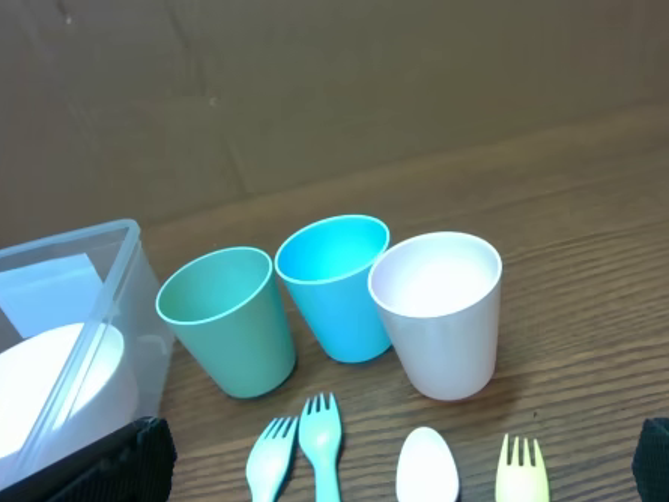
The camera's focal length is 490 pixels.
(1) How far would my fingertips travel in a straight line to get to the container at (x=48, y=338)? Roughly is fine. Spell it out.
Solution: Three hundred eighty-one millimetres
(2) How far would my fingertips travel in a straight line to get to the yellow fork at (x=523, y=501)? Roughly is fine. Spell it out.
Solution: One hundred seventy millimetres
